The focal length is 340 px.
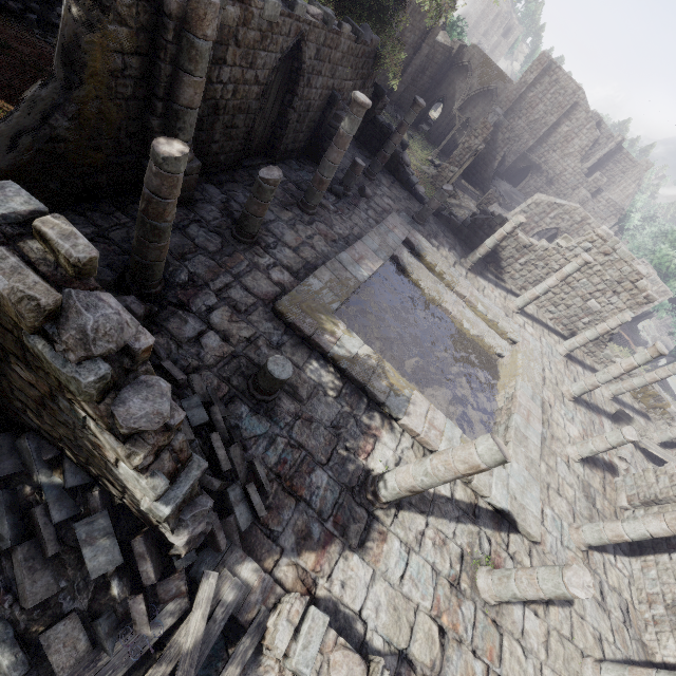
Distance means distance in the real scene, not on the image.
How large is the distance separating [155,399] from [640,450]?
22423mm

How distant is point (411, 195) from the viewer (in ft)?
63.9

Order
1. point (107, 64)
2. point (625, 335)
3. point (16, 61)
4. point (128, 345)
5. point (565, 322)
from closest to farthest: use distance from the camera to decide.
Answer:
point (128, 345), point (107, 64), point (16, 61), point (565, 322), point (625, 335)

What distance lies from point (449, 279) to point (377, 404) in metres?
8.70

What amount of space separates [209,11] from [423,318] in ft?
34.3

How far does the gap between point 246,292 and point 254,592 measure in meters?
6.41

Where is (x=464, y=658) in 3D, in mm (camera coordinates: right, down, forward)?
(2497, 6343, 6688)

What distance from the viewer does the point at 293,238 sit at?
11117 millimetres

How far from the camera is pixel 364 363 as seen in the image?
9.20 meters

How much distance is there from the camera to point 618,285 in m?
17.6

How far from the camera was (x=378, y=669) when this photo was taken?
16.6ft

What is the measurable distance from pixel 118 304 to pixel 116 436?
4.13 feet

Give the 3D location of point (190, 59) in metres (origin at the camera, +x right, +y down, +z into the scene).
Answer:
(-2.88, -5.44, 6.60)

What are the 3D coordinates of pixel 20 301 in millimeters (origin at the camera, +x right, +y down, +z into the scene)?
(-2155, -247, 2295)

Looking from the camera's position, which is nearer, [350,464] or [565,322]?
[350,464]

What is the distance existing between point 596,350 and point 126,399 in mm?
23958

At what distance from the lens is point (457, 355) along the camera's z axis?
43.1ft

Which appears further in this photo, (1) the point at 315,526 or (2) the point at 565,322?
(2) the point at 565,322

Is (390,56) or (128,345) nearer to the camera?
(128,345)

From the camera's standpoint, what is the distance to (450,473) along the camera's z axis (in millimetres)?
5855

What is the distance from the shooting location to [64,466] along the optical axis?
14.7 feet

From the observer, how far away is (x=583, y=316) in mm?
19109

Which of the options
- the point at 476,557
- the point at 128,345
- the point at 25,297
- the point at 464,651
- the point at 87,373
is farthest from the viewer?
the point at 476,557
